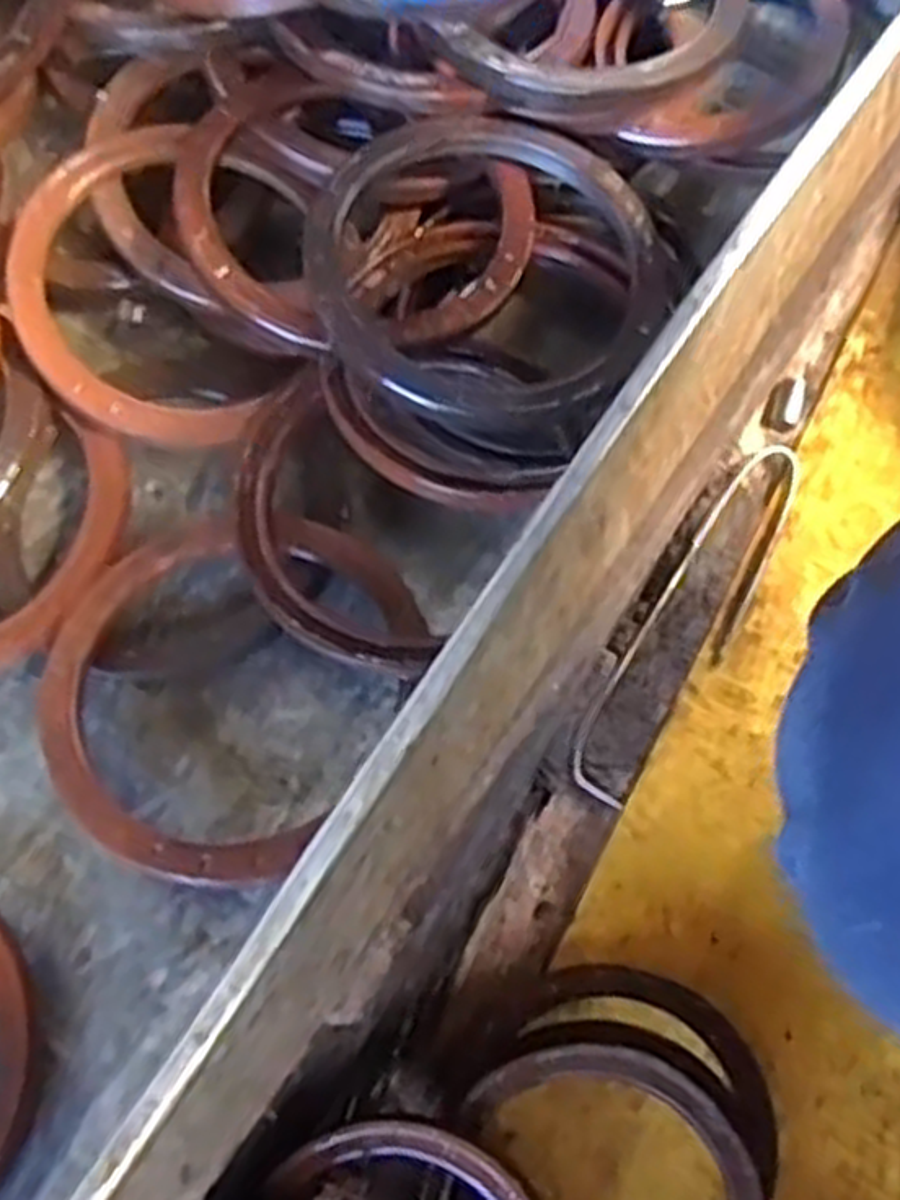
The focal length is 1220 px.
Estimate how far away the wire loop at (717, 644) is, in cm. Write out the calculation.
Opposite edges: (795, 451), (586, 796)
Physical span ≈ 21.2 cm
Span in the image = √((795 − 586)² + (796 − 451)²) = 403 px
Distance = focal length × physical span / span in the image = 1220 × 21.2 / 403 = 64.2 cm
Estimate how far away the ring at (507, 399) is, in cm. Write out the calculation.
Opposite edges: (304, 278), (672, 278)
Physical span ≈ 16.1 cm
Span in the image = 672 − 304 = 368 px
Distance = focal length × physical span / span in the image = 1220 × 16.1 / 368 = 53.4 cm
